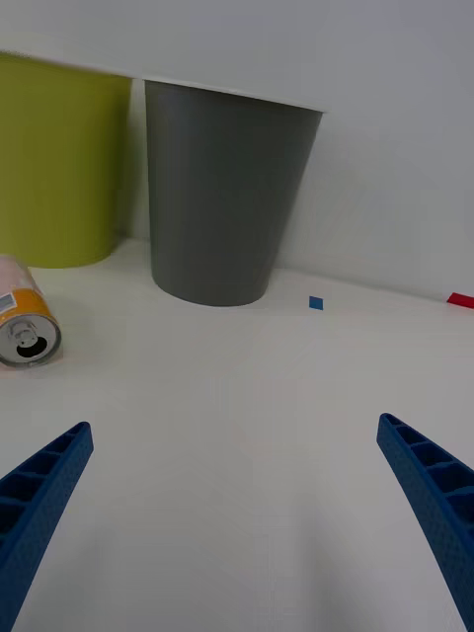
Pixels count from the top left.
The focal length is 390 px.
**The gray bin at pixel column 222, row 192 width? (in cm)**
16 centimeters, roughly.

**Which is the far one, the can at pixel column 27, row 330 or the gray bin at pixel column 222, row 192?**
I think the gray bin.

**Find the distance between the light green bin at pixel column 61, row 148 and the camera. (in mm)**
It's 418 millimeters away.

